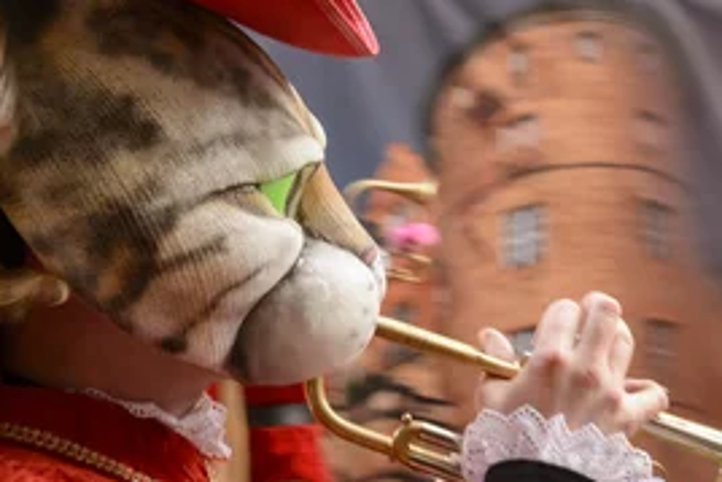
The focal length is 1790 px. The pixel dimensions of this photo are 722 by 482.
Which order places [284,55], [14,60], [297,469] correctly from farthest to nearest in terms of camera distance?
[284,55] > [297,469] > [14,60]

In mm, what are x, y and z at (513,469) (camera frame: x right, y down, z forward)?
(131, 197, 1541)

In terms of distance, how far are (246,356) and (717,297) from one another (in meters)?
4.77

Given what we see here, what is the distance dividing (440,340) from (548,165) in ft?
13.0

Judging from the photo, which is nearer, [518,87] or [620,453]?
[620,453]

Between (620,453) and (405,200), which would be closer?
(620,453)

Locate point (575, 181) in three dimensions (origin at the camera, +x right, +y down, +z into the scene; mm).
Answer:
(714, -197, 5957)

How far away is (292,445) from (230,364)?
173 centimetres

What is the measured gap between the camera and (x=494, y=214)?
581 centimetres

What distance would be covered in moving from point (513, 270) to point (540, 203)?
0.27 meters

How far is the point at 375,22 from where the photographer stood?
5.82 metres

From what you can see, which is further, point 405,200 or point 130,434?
point 405,200

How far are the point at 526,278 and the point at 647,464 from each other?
166 inches

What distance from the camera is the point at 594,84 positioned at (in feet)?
19.6

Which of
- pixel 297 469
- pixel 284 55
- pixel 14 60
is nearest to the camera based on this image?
pixel 14 60

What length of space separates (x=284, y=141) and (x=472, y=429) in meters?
0.31

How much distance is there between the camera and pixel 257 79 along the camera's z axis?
156cm

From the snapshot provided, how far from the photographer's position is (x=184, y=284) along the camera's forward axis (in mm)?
1448

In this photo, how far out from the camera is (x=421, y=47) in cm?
584

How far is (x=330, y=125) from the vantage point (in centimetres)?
566

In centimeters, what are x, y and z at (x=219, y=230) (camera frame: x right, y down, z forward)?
(-11, -1, 146)

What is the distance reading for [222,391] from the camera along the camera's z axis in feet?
7.53

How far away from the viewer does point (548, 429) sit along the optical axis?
5.08ft
